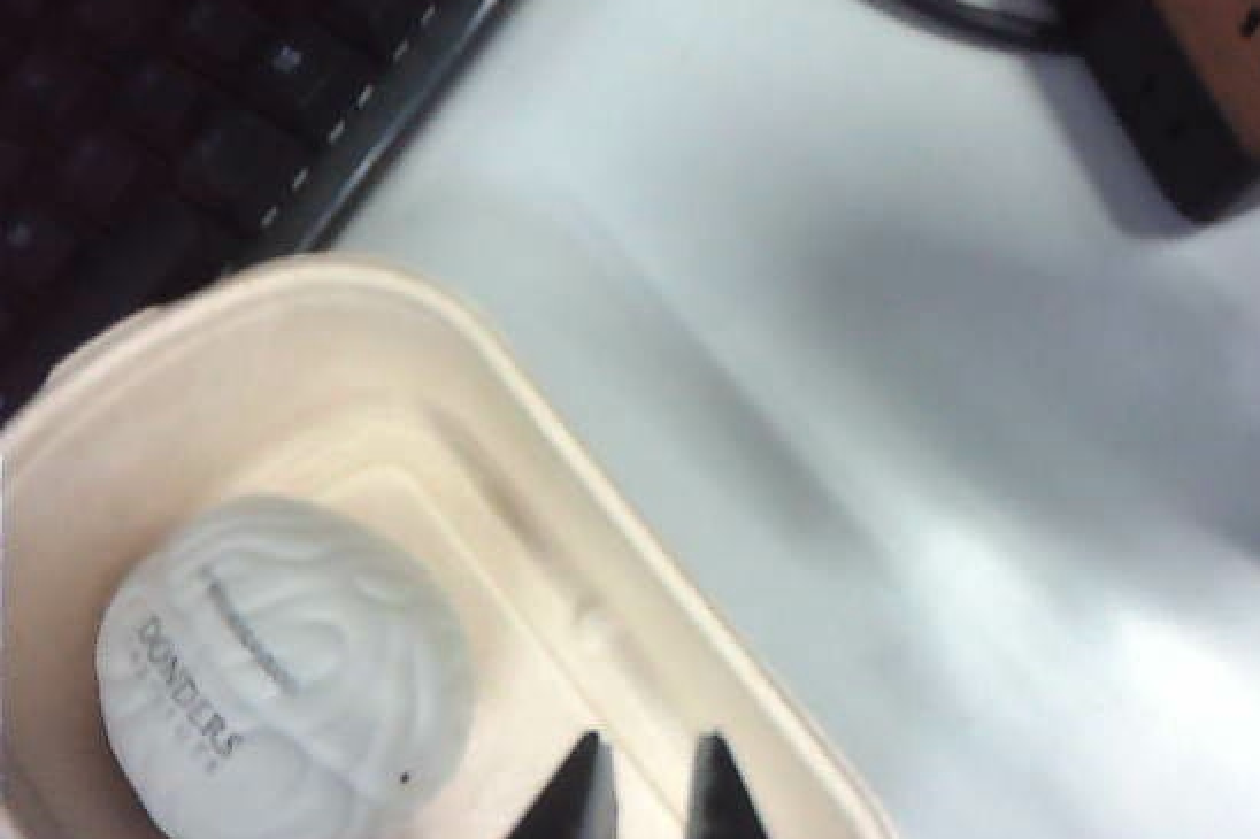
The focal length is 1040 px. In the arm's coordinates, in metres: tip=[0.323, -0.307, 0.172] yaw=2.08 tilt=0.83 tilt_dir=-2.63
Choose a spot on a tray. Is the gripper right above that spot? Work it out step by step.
Tray: pixel (759, 748)
Going straight down, the gripper lands at: (701, 713)
Gap right in the image: about 0.012 m
Gap up in the image: about -0.005 m
Image right, in the arm's axes = (cos(yaw), sin(yaw)) = (cos(2.08), sin(2.08)) = (-0.487, 0.873)
Image up, in the arm's axes = (-sin(yaw), cos(yaw)) = (-0.873, -0.487)
Move = gap right * image right + gap up * image up = 0.012 * (-0.487, 0.873) + (-0.005) * (-0.873, -0.487) = (-0.001, 0.013) m
Target = tip + move = (0.323, -0.307) + (-0.001, 0.013) = (0.322, -0.294) m
Distance to move = sqrt((-0.001)^2 + 0.013^2) = 0.013 m
Lined up (within 0.02 m)? 0.013 < 0.02, so yes
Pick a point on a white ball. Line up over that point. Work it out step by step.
White ball: pixel (281, 709)
Going straight down, the gripper lands at: (701, 713)
Gap right in the image: about -0.069 m
Gap up in the image: about 0.000 m
Image right, in the arm's axes = (cos(yaw), sin(yaw)) = (cos(2.08), sin(2.08)) = (-0.487, 0.873)
Image up, in the arm's axes = (-sin(yaw), cos(yaw)) = (-0.873, -0.487)
Move = gap right * image right + gap up * image up = -0.069 * (-0.487, 0.873) + 0.000 * (-0.873, -0.487) = (0.034, -0.060) m
Target = tip + move = (0.323, -0.307) + (0.034, -0.060) = (0.357, -0.367) m
Distance to move = sqrt(0.034^2 + (-0.060)^2) = 0.069 m
Lined up before the move (within 0.02 m)? 0.069 >= 0.02, so no
